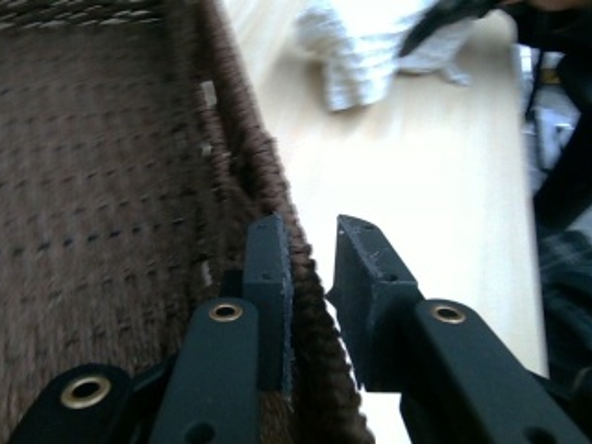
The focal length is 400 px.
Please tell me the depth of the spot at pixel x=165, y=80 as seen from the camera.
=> 29.3 cm
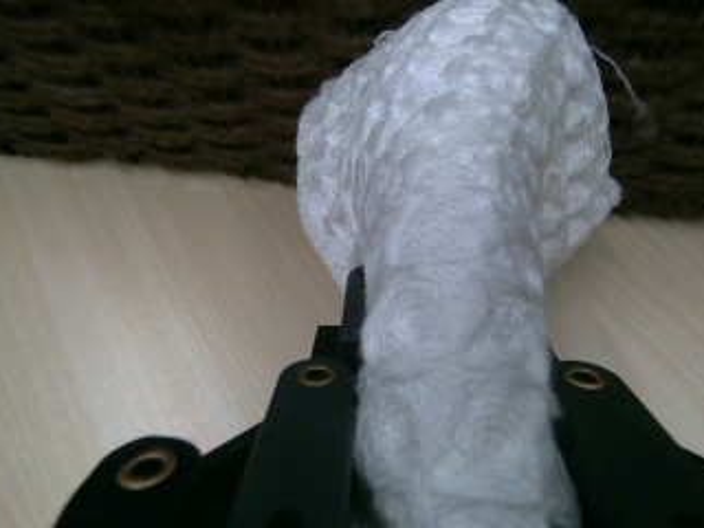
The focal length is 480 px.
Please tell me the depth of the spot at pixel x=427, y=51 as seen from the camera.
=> 8.6 cm
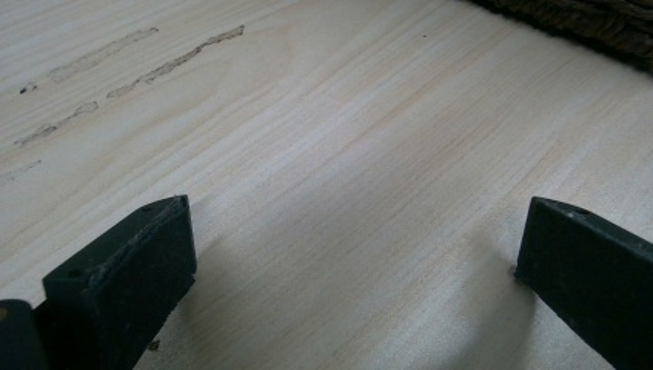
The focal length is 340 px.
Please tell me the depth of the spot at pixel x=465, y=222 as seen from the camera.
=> 10.7 cm
